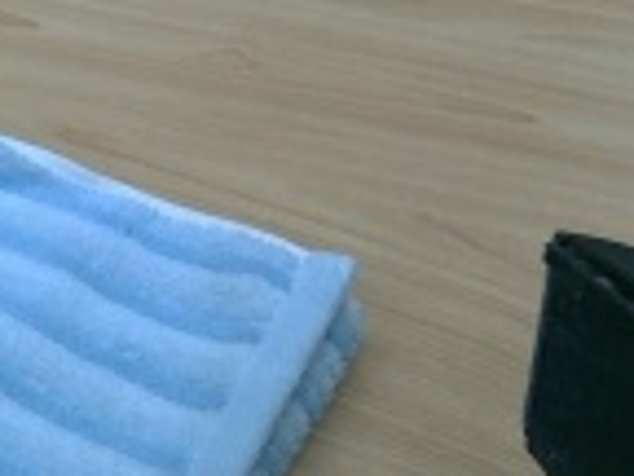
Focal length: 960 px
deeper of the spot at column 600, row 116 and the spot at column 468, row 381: The spot at column 600, row 116
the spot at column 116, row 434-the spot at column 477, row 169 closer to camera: The spot at column 116, row 434
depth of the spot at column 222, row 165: 29.5 cm
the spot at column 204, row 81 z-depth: 32.4 cm
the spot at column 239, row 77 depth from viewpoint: 32.7 cm
